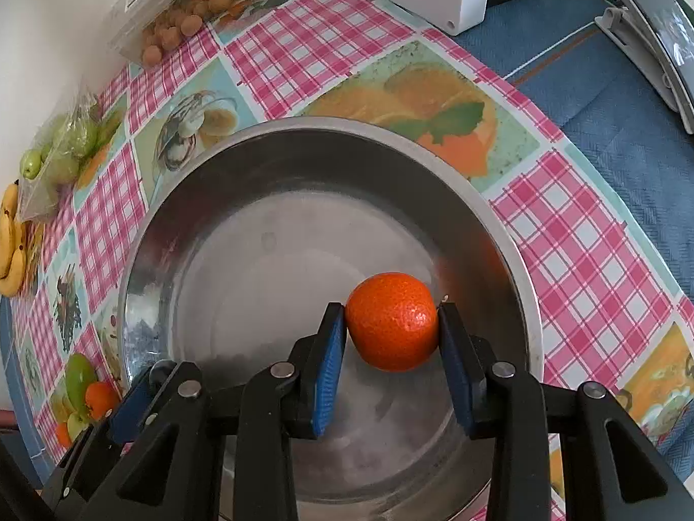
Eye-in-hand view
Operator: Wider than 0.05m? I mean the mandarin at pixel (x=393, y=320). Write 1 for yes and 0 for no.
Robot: 0
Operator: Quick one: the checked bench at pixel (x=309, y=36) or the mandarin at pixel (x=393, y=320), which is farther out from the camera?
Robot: checked bench
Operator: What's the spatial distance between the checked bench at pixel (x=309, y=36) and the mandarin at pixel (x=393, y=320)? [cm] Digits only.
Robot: 21.7
